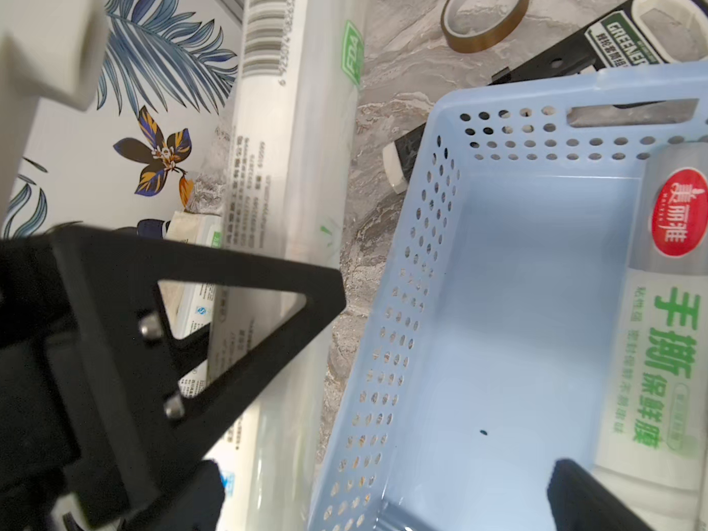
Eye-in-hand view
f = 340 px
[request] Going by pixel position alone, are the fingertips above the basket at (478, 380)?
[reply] No.
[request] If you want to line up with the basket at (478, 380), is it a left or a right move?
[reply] Right.
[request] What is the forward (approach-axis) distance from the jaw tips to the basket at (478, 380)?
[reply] 6.0 inches more.
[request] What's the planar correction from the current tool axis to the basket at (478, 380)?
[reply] Go 2.6 inches right and 3.8 inches down.
